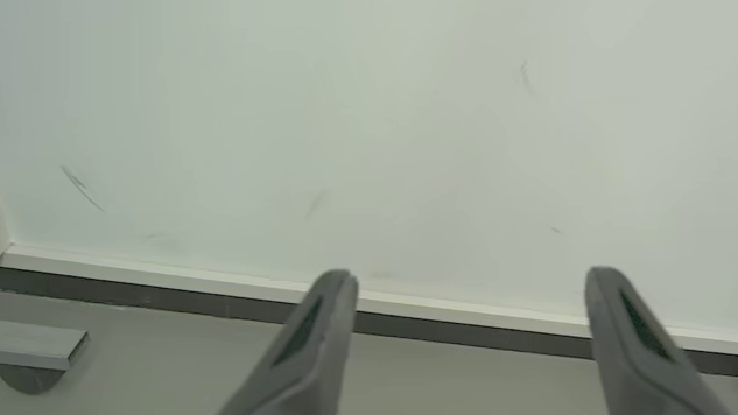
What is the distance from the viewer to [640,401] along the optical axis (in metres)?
0.07

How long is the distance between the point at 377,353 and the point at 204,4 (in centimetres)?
44.4

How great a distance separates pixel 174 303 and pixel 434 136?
0.41m

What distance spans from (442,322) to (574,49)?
37.9 centimetres

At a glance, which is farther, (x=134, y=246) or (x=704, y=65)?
(x=134, y=246)

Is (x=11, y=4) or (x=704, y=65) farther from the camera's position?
(x=11, y=4)

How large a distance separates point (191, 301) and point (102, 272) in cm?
11.0

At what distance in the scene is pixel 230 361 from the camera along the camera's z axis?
2.333 feet

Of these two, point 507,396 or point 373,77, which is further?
point 507,396

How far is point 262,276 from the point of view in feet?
2.42

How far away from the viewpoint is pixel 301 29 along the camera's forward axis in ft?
1.85

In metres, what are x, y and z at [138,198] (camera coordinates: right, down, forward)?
(-0.262, -0.009, 0.701)

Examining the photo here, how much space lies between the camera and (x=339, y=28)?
1.835 feet

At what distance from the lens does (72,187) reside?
0.70m

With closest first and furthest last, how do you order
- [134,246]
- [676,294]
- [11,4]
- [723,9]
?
[723,9] < [11,4] < [676,294] < [134,246]

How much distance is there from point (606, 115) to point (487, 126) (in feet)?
0.40

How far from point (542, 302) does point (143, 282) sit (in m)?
0.50

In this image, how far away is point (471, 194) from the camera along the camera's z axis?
63.2 cm

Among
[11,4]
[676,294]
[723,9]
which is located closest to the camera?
[723,9]

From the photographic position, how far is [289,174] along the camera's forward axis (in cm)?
65.4

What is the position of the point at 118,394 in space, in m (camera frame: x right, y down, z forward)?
(-0.277, 0.210, 0.667)

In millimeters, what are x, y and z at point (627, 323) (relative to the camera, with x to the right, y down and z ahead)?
(40, 18, 83)

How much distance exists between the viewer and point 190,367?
2.308ft
